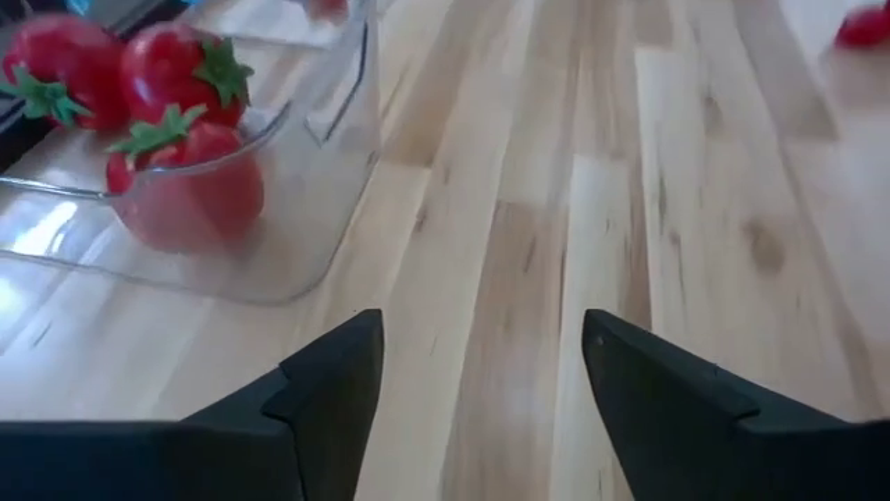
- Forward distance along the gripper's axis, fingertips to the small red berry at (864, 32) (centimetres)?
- 29.2 cm from the fingertips.
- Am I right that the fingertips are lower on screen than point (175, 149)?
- Yes.
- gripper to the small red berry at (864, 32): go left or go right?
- Should be right.
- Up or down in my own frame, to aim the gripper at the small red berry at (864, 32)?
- Move the gripper up.
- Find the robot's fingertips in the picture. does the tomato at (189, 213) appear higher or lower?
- In the picture, the tomato at (189, 213) appears higher than the robot's fingertips.
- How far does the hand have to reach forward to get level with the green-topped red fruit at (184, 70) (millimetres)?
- Around 181 mm to go.
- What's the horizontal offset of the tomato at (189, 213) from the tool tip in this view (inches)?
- Maybe 5.3 in left.
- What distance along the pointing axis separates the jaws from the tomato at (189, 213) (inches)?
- The tomato at (189, 213): 4.3 in.
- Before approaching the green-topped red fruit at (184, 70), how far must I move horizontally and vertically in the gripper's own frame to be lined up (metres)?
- You'd move 0.163 m left and 0.068 m up.
